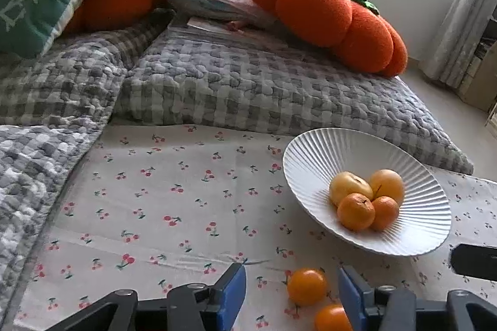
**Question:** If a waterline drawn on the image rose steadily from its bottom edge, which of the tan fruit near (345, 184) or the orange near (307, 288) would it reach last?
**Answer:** the tan fruit

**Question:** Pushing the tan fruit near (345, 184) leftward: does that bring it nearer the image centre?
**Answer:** yes

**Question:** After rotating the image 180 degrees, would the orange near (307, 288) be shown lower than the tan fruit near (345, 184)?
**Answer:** no

